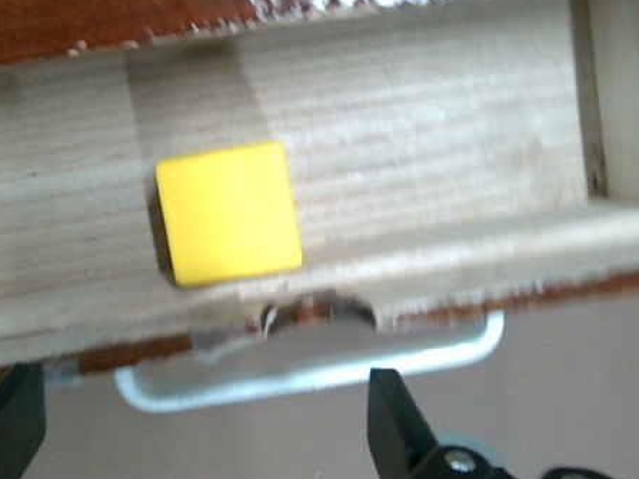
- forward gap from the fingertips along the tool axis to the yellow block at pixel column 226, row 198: 2 inches
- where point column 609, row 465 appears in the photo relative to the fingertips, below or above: below
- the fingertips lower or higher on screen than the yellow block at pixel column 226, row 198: lower
